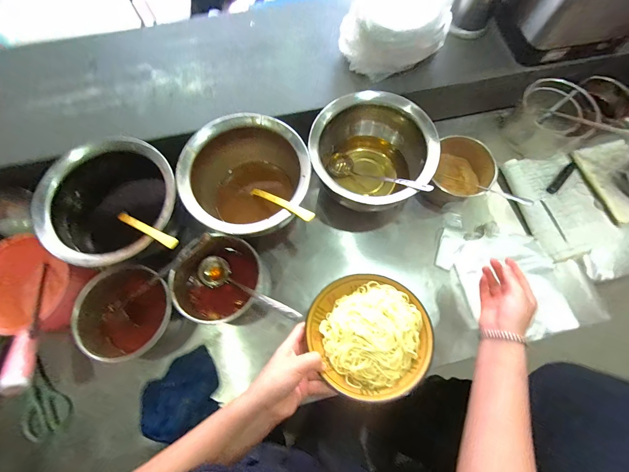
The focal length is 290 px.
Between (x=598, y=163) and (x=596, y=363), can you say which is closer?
(x=598, y=163)

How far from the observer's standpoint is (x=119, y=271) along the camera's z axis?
0.569 meters

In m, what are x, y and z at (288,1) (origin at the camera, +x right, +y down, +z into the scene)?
(-0.072, -0.644, 0.791)

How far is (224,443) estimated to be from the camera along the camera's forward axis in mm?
321

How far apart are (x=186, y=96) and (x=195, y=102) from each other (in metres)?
0.027

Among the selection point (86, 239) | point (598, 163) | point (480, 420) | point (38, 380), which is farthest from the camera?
point (598, 163)

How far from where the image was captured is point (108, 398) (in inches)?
23.54

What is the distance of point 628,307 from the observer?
1.390m

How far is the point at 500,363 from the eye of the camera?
38.0 cm

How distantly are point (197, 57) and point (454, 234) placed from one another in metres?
0.731

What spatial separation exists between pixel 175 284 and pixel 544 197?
839mm

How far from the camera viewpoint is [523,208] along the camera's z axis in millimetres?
660

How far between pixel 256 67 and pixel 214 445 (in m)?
0.706

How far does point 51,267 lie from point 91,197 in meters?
0.168

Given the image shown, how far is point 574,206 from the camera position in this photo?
0.668m

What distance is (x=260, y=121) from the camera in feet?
1.957

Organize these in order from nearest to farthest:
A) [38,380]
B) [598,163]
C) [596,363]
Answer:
1. [38,380]
2. [598,163]
3. [596,363]

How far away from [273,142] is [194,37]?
1.159 feet

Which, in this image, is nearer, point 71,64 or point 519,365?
point 519,365

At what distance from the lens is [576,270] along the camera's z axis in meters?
0.648

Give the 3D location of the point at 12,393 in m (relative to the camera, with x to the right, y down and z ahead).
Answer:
(-0.478, 0.249, 0.454)

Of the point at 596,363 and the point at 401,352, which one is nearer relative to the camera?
the point at 401,352

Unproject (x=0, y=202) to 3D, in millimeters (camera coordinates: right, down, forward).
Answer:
(-665, -71, 608)
